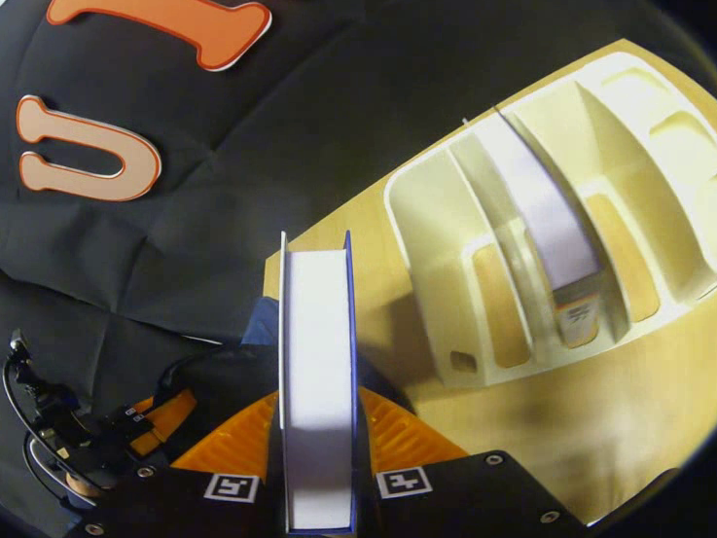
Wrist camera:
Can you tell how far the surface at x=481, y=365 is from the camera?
Roughly 0.338 meters
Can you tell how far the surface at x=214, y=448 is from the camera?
Roughly 0.081 meters
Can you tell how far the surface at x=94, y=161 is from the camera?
Roughly 0.349 meters
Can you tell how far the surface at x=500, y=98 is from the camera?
Roughly 0.432 meters
